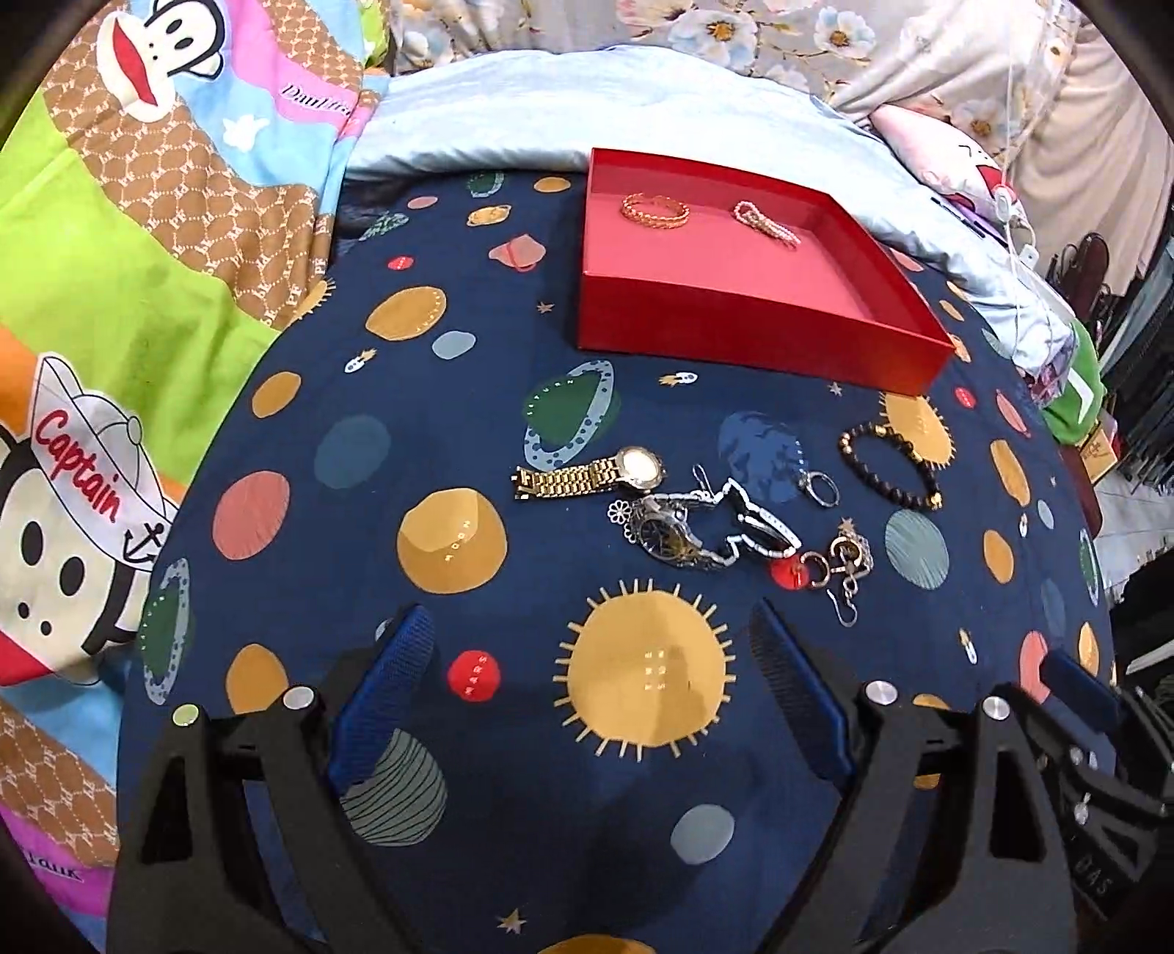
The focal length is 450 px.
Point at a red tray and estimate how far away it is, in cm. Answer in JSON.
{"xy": [742, 333], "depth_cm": 22.1}
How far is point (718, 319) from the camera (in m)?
0.21
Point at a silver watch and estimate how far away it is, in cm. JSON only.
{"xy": [678, 534], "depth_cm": 17.5}
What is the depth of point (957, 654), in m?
0.16
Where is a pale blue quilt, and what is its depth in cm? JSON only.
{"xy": [587, 110], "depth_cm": 44.6}
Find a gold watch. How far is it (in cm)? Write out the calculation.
Position in the image: (587, 473)
Edges: (513, 478), (663, 469)
Size in pixels = √((663 - 513)² + (478 - 469)²) = 150 px
Physical size ≈ 6.6 cm
Depth = focal length · physical size / size in pixels = 450 · 6.6 / 150 = 19.8 cm
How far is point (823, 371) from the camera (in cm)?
24.0
